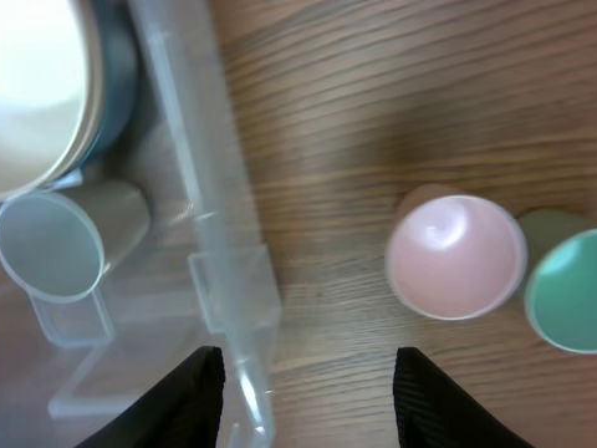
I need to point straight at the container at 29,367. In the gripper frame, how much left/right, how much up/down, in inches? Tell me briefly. Move 11.3 inches to the left and 9.6 inches down.
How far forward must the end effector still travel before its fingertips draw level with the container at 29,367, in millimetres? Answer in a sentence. The axial distance from the jaws to the container at 29,367 is 245 millimetres.
